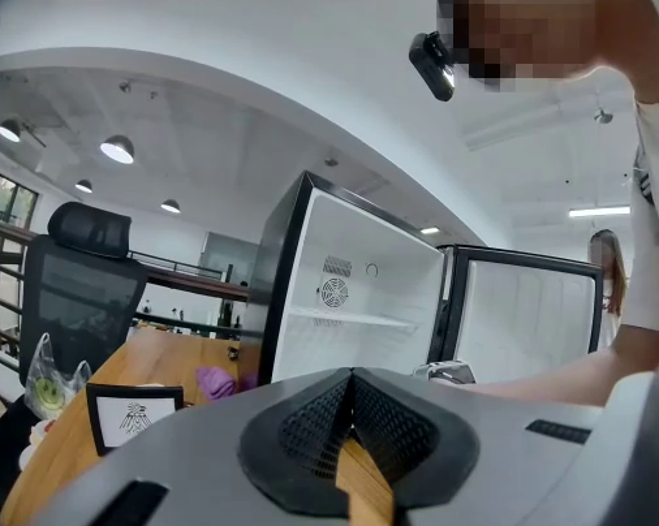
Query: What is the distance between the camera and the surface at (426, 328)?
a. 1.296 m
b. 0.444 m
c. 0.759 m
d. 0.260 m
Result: b.
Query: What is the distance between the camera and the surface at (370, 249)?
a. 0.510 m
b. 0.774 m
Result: a.
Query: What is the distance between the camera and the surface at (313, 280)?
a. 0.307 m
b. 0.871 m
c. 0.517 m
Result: c.
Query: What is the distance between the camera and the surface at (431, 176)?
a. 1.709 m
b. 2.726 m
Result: a.
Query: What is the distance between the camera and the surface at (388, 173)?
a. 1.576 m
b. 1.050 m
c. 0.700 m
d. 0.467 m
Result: a.
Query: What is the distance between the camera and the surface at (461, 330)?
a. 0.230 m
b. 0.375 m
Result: b.
